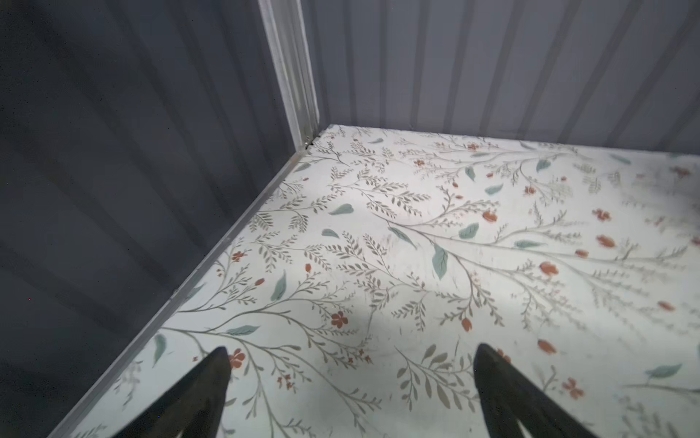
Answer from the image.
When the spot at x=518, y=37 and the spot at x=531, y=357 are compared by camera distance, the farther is the spot at x=518, y=37.
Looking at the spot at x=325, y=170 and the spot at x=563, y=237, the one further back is the spot at x=325, y=170.
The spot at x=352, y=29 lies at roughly 15 in from the camera.
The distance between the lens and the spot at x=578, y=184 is 12 in.
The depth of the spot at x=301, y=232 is 12 in.
